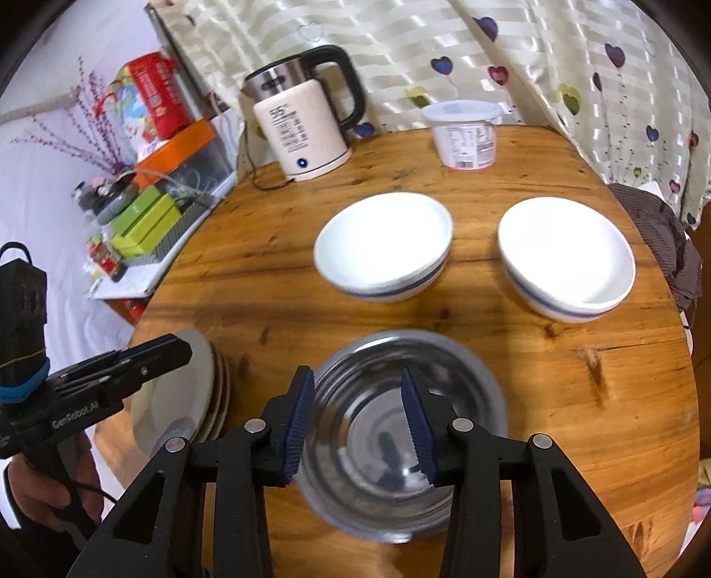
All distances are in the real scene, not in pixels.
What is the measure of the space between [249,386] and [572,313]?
26.6 cm

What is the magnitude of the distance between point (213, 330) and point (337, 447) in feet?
0.718

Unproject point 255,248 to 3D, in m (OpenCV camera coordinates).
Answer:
(-0.145, -0.078, 0.377)

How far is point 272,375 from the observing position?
0.771 feet

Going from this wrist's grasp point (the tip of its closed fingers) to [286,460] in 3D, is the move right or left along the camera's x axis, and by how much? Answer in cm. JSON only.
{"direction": "left", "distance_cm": 2.1}

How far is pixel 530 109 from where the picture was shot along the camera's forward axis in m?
0.394

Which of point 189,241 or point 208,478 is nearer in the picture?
point 208,478

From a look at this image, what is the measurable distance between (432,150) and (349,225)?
0.969 ft

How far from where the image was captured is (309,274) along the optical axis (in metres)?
0.302

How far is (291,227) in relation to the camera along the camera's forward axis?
377 mm

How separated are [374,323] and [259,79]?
447 millimetres

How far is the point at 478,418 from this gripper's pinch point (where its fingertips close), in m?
0.078

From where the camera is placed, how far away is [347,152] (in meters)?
0.474

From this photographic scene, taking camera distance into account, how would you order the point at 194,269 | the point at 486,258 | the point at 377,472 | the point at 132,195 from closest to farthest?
the point at 377,472, the point at 486,258, the point at 194,269, the point at 132,195

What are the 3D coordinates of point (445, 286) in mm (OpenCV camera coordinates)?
(80, -14, 234)

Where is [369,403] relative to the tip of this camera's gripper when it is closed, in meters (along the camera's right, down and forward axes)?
(0.009, 0.035, 0.053)

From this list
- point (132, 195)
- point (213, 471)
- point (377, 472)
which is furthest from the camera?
point (132, 195)

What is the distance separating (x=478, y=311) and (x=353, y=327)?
108mm

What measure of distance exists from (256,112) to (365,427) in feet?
1.691

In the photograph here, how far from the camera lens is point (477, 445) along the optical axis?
0.065 m

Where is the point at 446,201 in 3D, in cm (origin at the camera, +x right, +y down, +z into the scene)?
(11.3, -12.4, 30.8)

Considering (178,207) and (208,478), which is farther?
(178,207)

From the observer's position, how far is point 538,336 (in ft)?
0.575

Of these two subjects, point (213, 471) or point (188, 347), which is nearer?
point (213, 471)

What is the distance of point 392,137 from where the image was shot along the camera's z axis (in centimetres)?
50.1

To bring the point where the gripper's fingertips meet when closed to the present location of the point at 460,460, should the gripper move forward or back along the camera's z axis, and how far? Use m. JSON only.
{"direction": "back", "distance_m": 0.065}

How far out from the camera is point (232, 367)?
0.838 ft
